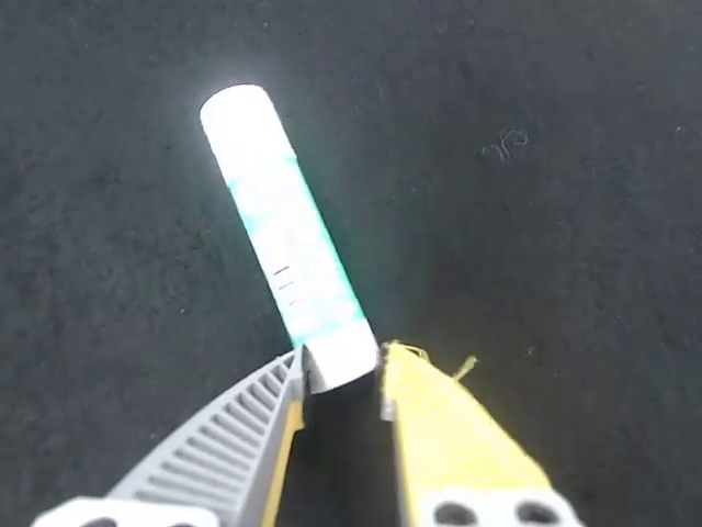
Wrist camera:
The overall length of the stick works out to 9 cm.
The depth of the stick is 14 cm.
